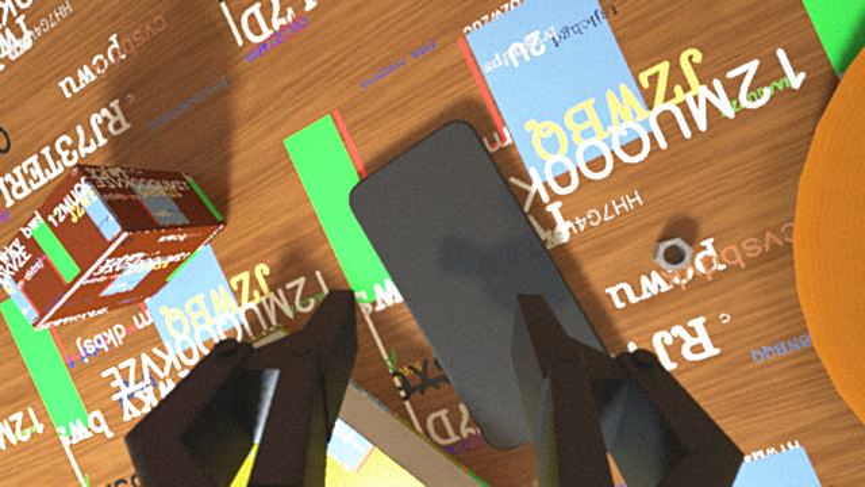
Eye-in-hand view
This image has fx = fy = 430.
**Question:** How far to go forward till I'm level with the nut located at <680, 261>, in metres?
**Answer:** 0.069

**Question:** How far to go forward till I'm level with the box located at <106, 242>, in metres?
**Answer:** 0.061

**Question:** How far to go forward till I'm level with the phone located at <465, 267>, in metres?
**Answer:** 0.081

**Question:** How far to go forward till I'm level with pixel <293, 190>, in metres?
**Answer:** 0.116

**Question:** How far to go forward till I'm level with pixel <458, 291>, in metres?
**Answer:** 0.078

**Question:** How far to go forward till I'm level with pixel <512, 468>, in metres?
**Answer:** 0.054

